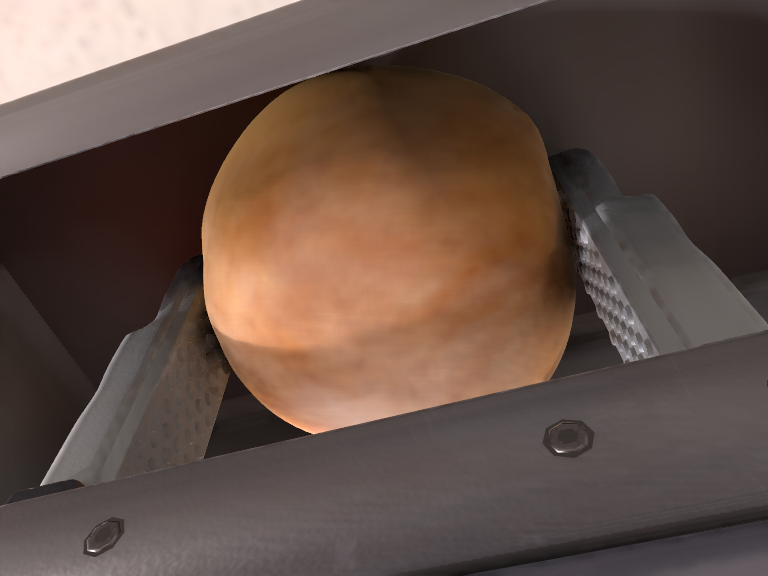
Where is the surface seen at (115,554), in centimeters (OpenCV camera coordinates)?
(-2.8, 2.8, 6.6)

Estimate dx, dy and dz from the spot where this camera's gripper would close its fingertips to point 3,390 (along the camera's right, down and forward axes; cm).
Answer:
(-10.3, 3.9, 1.3)

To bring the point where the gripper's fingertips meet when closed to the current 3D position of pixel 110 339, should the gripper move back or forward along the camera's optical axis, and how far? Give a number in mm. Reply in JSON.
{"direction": "forward", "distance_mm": 28}

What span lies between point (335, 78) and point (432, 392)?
0.06 meters

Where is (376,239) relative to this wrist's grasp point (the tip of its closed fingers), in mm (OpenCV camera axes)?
(-2, 4, -48)

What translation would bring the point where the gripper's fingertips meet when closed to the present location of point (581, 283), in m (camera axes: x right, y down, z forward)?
(0.054, 0.011, 0.017)

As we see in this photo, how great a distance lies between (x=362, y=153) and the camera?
109 millimetres

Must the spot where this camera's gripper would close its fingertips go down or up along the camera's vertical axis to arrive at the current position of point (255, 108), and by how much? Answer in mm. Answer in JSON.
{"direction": "up", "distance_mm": 30}

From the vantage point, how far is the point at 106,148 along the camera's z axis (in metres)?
0.15

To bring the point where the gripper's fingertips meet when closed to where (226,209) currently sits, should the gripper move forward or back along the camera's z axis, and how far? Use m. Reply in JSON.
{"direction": "back", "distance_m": 0.037}

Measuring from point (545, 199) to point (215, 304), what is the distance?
0.07m

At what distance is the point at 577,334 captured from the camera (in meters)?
0.18

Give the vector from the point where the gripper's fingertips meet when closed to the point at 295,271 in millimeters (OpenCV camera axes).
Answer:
(-16, 9, -45)

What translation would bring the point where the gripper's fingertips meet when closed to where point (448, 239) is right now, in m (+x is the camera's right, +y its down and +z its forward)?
(0.011, 0.004, -0.047)

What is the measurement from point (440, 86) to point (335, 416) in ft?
0.22

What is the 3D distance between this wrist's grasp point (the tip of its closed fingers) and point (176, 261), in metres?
0.06

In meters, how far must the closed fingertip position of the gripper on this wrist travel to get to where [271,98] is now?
0.04

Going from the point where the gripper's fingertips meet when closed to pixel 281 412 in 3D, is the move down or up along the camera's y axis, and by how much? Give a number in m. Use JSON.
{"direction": "down", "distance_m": 0.038}

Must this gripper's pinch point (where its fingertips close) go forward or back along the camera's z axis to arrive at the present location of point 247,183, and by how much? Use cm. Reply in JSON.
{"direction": "back", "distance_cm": 3.9}

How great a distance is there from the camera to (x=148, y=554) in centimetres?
6.4
